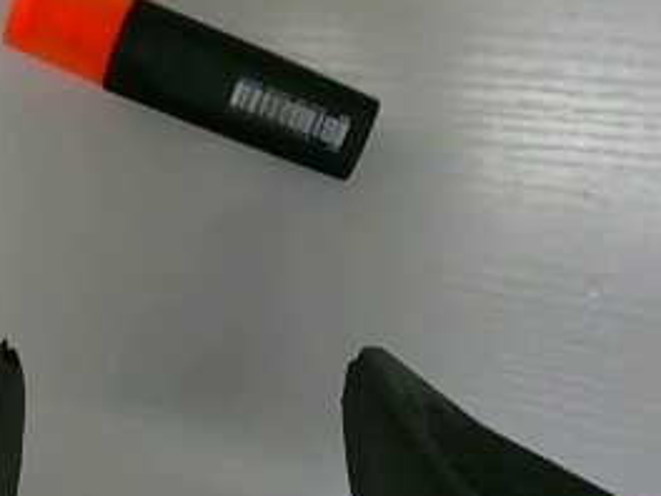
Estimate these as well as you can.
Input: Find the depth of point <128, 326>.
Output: Maybe 29.0 cm.
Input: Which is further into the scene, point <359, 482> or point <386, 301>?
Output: Point <386, 301> lies farther out.
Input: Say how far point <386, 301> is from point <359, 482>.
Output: Around 14.7 cm.
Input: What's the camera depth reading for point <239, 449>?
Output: I'd estimate 29.5 cm.
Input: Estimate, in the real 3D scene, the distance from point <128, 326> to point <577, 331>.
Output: That's roughly 12.8 cm.
